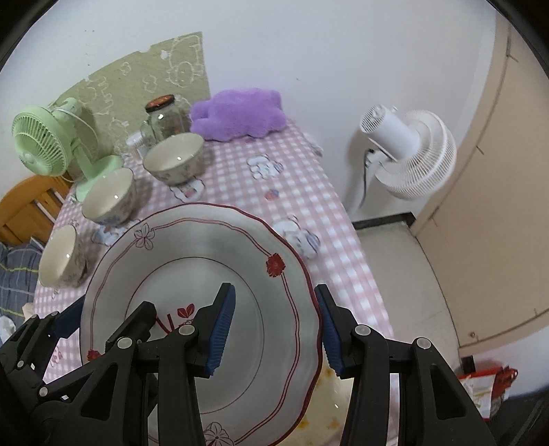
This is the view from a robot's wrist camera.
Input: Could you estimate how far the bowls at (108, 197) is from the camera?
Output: 333mm.
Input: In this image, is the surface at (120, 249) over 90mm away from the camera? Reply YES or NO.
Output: YES.
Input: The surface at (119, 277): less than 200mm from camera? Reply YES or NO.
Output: YES.
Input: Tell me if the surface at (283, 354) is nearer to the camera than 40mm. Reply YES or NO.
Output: NO.
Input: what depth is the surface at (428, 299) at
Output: 912mm.
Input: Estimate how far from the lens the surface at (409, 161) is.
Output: 470mm.
